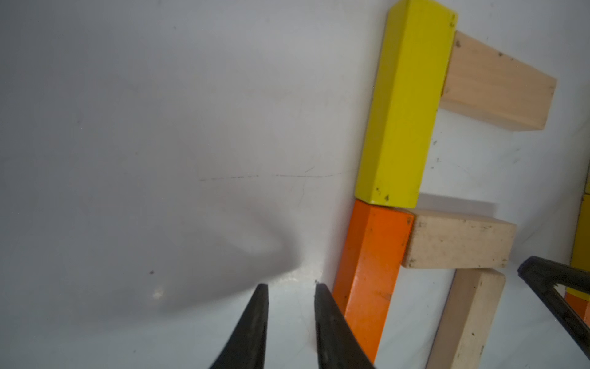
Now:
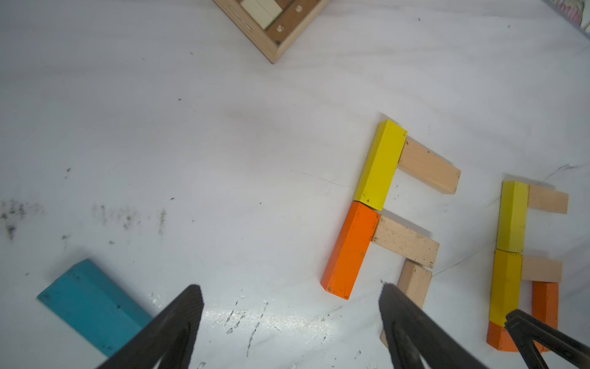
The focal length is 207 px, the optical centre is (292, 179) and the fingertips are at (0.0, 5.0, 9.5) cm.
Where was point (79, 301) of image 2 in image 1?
out of view
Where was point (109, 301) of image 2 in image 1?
out of view
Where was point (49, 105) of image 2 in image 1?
out of view
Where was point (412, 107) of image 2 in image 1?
out of view
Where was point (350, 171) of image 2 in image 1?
[341, 141]
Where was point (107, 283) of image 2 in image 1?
out of view
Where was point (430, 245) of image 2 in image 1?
[502, 234]
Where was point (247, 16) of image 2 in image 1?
out of view
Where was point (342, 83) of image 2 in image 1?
out of view
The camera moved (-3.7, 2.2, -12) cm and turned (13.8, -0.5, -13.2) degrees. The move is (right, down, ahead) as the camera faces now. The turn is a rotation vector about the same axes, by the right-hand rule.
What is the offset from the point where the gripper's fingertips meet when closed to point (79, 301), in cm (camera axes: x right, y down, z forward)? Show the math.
Match in image 1: out of view, so can't triangulate
Depth ≈ 15.0 cm
Right of the camera ≈ -15.5 cm
Down from the camera ≈ 8.3 cm
From the fingertips = (right, down, depth) − fingertips = (-15.5, 8.3, 15.0) − (0.0, 5.0, 9.5) = (-15.5, 3.3, 5.5) cm
Would the fingertips close on that exact spot? no
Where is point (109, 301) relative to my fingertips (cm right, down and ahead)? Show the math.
Match in image 1: out of view, so can't triangulate
Depth ≈ 15.5 cm
Right of the camera ≈ -13.7 cm
Down from the camera ≈ 8.5 cm
From the fingertips = (right, down, depth) − fingertips = (-13.7, 8.5, 15.5) − (0.0, 5.0, 9.5) = (-13.7, 3.5, 6.0) cm
Would the fingertips close on that exact spot? no
